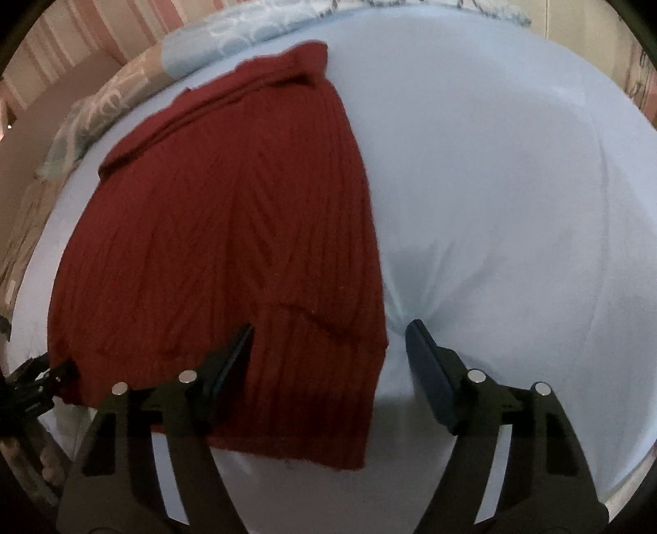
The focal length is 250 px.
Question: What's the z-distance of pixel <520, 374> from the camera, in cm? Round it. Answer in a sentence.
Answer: The depth is 9 cm.

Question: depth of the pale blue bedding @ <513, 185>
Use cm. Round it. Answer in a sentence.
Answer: I'd say 14 cm.

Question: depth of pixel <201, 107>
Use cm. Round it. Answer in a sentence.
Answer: The depth is 27 cm.

